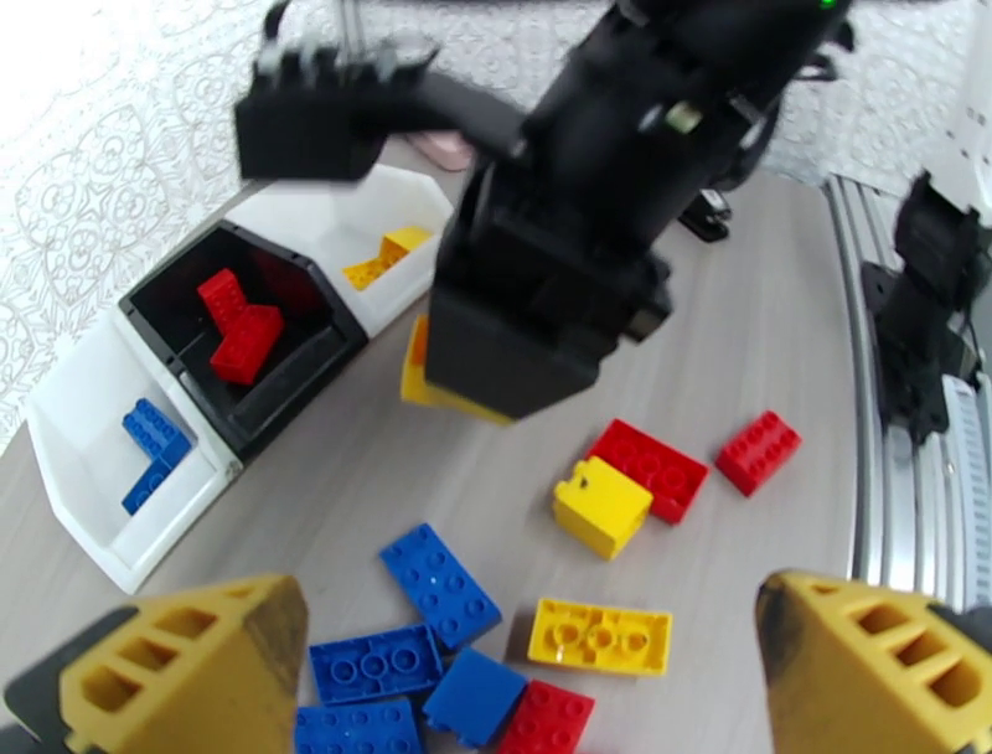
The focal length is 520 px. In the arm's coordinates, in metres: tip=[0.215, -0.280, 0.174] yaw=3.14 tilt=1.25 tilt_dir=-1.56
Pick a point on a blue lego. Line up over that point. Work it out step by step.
Blue lego: pixel (453, 603)
Spot straight below the gripper: (538, 695)
Gap right in the image ~ -0.041 m
Gap up in the image ~ 0.047 m
Image right, in the arm's axes = (cos(yaw), sin(yaw)) = (cos(3.14), sin(3.14)) = (-1.000, 0.002)
Image up, in the arm's axes = (-sin(yaw), cos(yaw)) = (-0.002, -1.000)
Move = gap right * image right + gap up * image up = -0.041 * (-1.000, 0.002) + 0.047 * (-0.002, -1.000) = (0.041, -0.047) m
Goal = tip + move = (0.215, -0.280) + (0.041, -0.047) = (0.256, -0.327) m
Length of the move = sqrt(0.041**2 + (-0.047)**2) = 0.062 m
Lined up before the move (within 0.02 m)? 0.062 >= 0.02, so no
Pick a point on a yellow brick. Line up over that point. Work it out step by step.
Yellow brick: pixel (600, 506)
Spot straight below the gripper: (538, 695)
Gap right in the image ~ 0.032 m
Gap up in the image ~ 0.093 m
Image right, in the arm's axes = (cos(yaw), sin(yaw)) = (cos(3.14), sin(3.14)) = (-1.000, 0.002)
Image up, in the arm's axes = (-sin(yaw), cos(yaw)) = (-0.002, -1.000)
Move = gap right * image right + gap up * image up = 0.032 * (-1.000, 0.002) + 0.093 * (-0.002, -1.000) = (-0.032, -0.093) m
Goal = tip + move = (0.215, -0.280) + (-0.032, -0.093) = (0.183, -0.373) m
Length of the move = sqrt((-0.032)**2 + (-0.093)**2) = 0.098 m
Lined up before the move (within 0.02 m)? 0.098 >= 0.02, so no
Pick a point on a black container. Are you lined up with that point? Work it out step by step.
Black container: pixel (321, 339)
Spot straight below the gripper: (538, 695)
Gap right in the image ~ -0.135 m
Gap up in the image ~ 0.203 m
Image right, in the arm's axes = (cos(yaw), sin(yaw)) = (cos(3.14), sin(3.14)) = (-1.000, 0.002)
Image up, in the arm's axes = (-sin(yaw), cos(yaw)) = (-0.002, -1.000)
Move = gap right * image right + gap up * image up = -0.135 * (-1.000, 0.002) + 0.203 * (-0.002, -1.000) = (0.135, -0.203) m
Goal = tip + move = (0.215, -0.280) + (0.135, -0.203) = (0.350, -0.483) m
Length of the move = sqrt(0.135**2 + (-0.203)**2) = 0.244 m
Lined up (within 0.02 m)? 0.244 >= 0.02, so no
